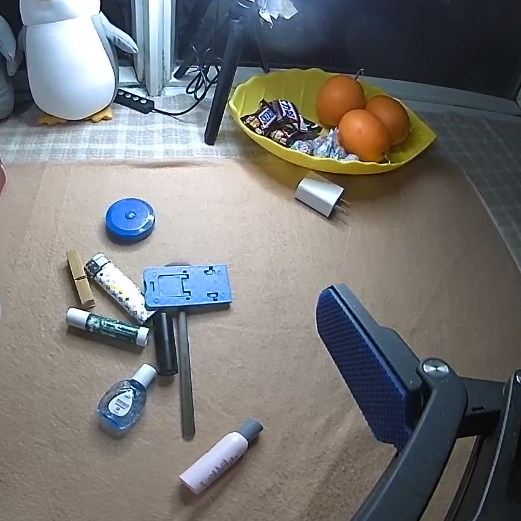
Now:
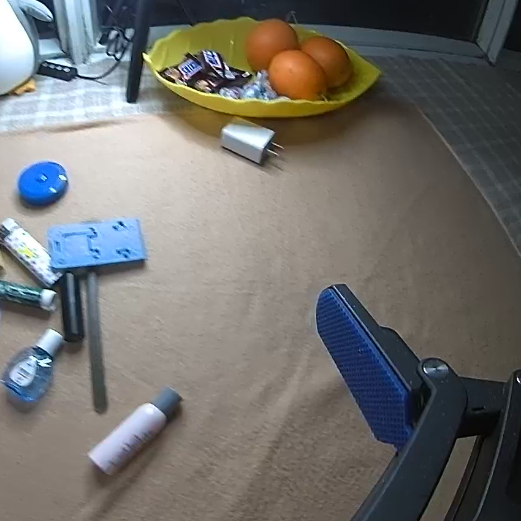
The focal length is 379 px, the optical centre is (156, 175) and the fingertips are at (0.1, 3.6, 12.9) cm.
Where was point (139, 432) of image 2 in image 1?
[227, 456]
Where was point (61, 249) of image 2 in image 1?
[156, 289]
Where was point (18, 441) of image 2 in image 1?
[108, 464]
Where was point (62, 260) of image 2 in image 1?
[156, 299]
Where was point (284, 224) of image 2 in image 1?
[348, 277]
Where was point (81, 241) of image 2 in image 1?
[174, 282]
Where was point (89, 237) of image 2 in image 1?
[182, 279]
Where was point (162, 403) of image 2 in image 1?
[246, 431]
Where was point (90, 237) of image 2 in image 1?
[183, 279]
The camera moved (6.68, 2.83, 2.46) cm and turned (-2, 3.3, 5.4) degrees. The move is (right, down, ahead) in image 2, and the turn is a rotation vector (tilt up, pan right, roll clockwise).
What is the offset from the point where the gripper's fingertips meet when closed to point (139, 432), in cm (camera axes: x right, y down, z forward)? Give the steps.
Same point in image 1: (227, 456)
Lens distortion: too large to triangulate
Depth ≈ 19.5 cm
Right of the camera ≈ -1.0 cm
Down from the camera ≈ 15.9 cm
Offset = (right, down, depth) - fingertips = (-1.0, 15.9, 19.5) - (0.1, 3.6, 12.9) = (-1.1, 12.3, 6.6) cm
Between the fingers? no
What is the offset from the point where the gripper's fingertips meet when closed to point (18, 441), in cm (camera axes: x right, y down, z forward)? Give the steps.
Same point in image 1: (108, 464)
Lens distortion: too large to triangulate
Depth ≈ 20.0 cm
Right of the camera ≈ -9.5 cm
Down from the camera ≈ 18.2 cm
Offset = (right, down, depth) - fingertips = (-9.5, 18.2, 20.0) - (0.1, 3.6, 12.9) = (-9.6, 14.6, 7.1) cm
Between the fingers? no
